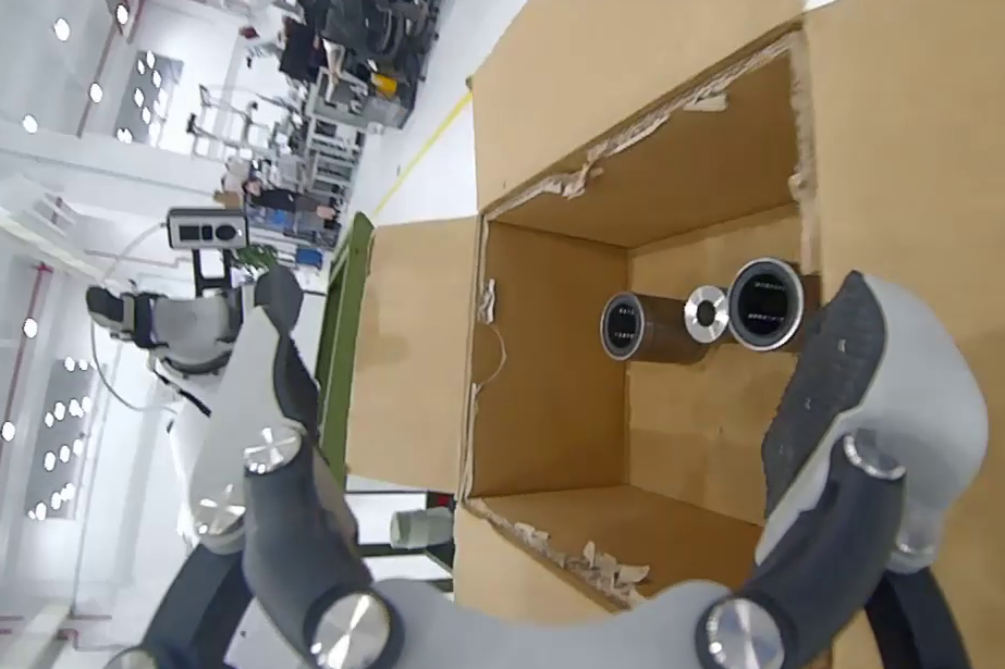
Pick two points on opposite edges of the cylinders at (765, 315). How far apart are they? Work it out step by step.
Physical size ~ 5.2 cm
Edges: (765, 257), (765, 351)
Apparent size = 351 - 257 = 94 px
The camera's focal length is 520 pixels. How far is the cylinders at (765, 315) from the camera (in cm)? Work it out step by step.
Depth = focal length * physical size / apparent size = 520 * 5.2 / 94 = 28.8 cm
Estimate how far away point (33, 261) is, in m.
5.15
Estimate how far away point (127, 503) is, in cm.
482.6
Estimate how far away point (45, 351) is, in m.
4.92
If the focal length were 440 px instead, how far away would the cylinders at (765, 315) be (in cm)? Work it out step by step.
Depth = focal length * physical size / apparent size = 440 * 5.2 / 94 = 24.3 cm
